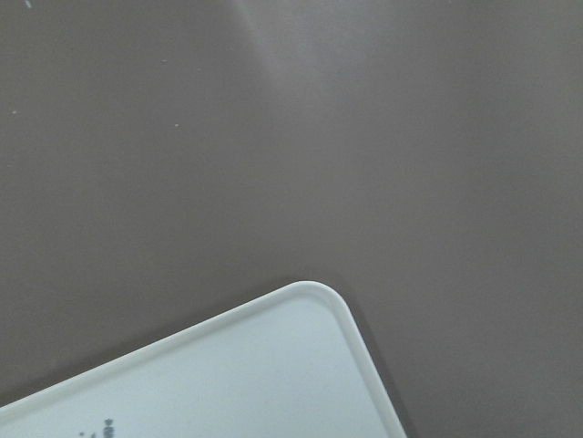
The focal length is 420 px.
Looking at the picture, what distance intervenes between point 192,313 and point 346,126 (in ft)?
0.657

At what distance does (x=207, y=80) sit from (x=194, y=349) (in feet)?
0.716

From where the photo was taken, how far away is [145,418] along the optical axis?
0.306m

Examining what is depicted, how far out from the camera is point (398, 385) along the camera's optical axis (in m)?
0.333

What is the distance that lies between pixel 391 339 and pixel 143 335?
0.192 metres

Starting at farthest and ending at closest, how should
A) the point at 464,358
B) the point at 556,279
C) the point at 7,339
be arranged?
the point at 556,279
the point at 464,358
the point at 7,339

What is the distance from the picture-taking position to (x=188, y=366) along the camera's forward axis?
0.315m

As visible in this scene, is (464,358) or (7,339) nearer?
(7,339)

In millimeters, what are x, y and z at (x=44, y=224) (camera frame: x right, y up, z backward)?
(-188, -3, -322)

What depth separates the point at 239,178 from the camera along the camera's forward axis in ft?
1.137

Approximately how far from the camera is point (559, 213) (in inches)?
14.87

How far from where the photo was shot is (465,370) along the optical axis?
1.120ft

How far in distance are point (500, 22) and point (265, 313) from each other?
0.351 metres

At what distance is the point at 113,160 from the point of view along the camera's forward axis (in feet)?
1.104

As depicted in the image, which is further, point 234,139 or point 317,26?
point 317,26

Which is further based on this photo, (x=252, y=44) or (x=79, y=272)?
(x=252, y=44)

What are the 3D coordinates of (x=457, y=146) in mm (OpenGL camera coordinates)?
(147, 67, -376)

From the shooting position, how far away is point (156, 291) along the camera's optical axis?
32.3cm

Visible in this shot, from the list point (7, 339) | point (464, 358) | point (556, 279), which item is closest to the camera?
point (7, 339)

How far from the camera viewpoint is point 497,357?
13.66 inches

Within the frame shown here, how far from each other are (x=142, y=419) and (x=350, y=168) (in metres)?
0.251

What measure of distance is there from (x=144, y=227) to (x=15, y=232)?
9.4 centimetres

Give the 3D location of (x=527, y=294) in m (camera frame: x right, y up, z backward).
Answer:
(0.201, -0.062, -0.360)
